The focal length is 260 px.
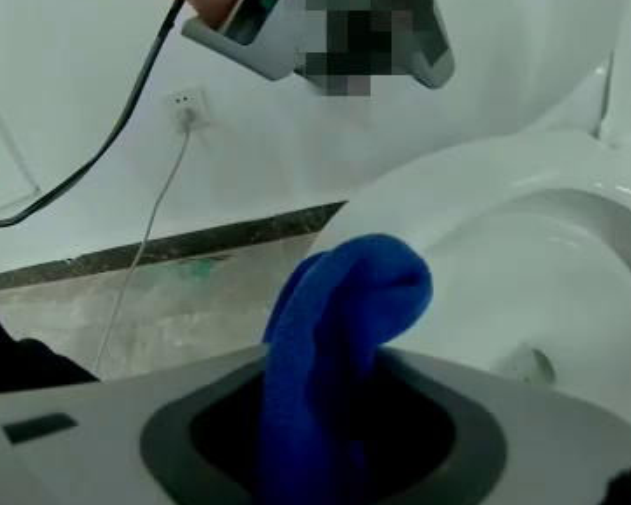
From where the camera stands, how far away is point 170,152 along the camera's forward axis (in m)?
0.515

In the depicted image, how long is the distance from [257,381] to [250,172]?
1.896 ft

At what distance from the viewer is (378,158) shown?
0.653 m

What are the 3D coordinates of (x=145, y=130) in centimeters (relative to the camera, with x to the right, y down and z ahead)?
(-36.3, -24.8, 46.7)

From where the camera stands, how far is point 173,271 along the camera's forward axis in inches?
27.94

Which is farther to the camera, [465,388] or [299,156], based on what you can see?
[299,156]

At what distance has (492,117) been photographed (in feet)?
2.038

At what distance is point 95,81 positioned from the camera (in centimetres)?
37.4

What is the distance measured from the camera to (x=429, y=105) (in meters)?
0.570

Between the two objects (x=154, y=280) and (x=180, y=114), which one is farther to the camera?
(x=154, y=280)

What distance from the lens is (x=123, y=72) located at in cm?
37.7

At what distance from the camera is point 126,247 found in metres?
0.660

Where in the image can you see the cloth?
[329, 346]

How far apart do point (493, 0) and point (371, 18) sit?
67.1 cm

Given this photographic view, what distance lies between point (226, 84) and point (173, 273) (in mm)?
523

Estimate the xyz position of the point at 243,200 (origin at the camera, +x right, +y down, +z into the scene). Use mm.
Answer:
(-182, -130, 647)

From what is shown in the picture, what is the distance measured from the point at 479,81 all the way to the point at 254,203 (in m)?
0.686

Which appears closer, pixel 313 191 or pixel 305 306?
pixel 305 306
